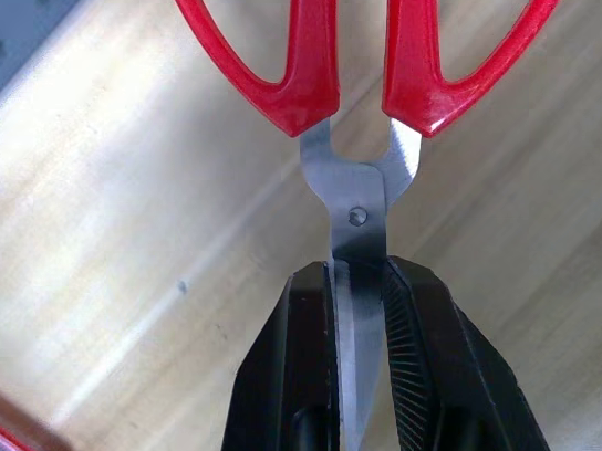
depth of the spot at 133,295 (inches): 6.0
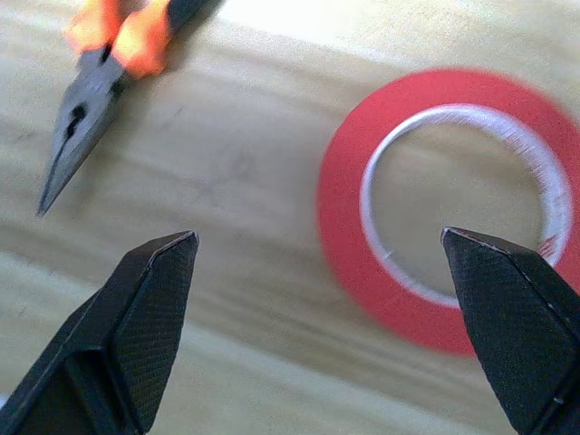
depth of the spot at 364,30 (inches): 6.2
